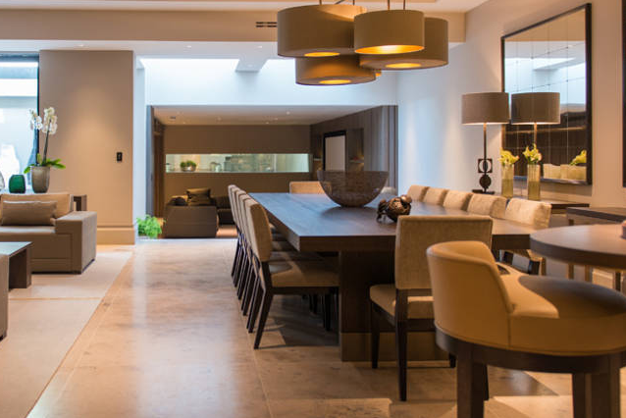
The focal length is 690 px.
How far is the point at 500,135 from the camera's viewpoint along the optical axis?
763cm

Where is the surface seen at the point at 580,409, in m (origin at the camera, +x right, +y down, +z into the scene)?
(0.67, 0.51, 1.82)

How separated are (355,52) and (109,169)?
5.47 m

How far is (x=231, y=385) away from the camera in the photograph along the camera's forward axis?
3.32 m

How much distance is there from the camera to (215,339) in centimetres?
418

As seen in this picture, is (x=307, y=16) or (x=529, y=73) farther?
(x=529, y=73)

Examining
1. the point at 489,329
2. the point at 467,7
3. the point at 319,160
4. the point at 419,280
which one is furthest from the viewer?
the point at 319,160

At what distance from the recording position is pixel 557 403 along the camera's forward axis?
3177 mm

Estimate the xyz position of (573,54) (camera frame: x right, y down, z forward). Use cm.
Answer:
(218, -130, 603)

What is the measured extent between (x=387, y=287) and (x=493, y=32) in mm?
5196

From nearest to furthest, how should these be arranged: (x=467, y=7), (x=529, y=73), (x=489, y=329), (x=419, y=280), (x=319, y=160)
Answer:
(x=489, y=329), (x=419, y=280), (x=529, y=73), (x=467, y=7), (x=319, y=160)

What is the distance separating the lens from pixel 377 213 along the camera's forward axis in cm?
438

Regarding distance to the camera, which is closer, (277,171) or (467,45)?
(467,45)

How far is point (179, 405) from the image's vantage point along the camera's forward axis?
301 centimetres

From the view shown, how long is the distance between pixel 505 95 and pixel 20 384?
505cm

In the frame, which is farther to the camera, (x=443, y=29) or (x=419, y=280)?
(x=443, y=29)

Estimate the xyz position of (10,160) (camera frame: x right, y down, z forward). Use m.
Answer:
(-4.40, -0.71, 9.68)

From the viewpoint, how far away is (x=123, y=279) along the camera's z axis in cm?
639

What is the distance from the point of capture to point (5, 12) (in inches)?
313

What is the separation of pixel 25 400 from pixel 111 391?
389mm

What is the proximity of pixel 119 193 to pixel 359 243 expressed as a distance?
6.45 m

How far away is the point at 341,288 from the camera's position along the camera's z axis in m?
3.73

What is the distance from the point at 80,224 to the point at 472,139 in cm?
472
